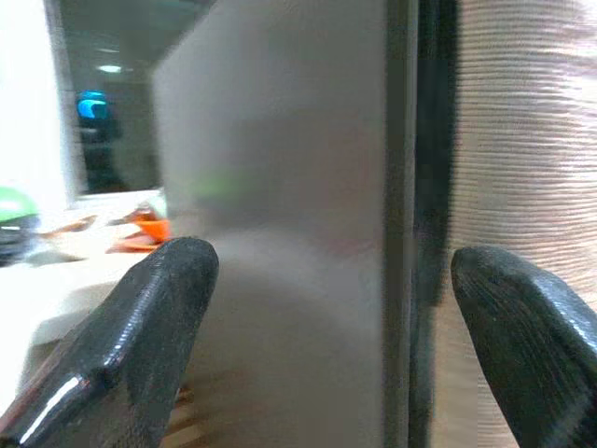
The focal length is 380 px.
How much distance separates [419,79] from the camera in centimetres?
12.2

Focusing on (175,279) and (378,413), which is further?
(378,413)

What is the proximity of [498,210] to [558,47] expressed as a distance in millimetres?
47

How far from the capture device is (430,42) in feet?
0.387

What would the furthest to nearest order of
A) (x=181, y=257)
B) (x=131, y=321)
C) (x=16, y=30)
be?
(x=16, y=30) > (x=181, y=257) > (x=131, y=321)

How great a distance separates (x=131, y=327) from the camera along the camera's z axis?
6.1cm

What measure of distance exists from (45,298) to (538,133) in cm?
65.5

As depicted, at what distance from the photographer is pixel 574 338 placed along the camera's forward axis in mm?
59

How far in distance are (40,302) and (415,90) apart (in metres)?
0.611

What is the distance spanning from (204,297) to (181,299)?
0.015m

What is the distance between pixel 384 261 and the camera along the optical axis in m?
0.144

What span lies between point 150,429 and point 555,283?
7.8 cm

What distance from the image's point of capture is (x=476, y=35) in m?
0.109

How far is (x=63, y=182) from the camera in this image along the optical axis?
83.7 cm

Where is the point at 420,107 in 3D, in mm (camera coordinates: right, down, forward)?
(39, -38, 124)

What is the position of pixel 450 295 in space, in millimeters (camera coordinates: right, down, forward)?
(48, 23, 121)

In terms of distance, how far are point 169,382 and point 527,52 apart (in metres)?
0.121

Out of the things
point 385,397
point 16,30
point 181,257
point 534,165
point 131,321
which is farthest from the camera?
point 16,30

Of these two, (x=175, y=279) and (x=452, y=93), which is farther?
(x=452, y=93)

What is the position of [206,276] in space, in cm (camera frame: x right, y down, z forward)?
(-2.3, 1.3, 9.1)

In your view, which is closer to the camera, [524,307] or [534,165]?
[524,307]

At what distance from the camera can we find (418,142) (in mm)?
124

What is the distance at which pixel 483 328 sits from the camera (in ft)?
0.269
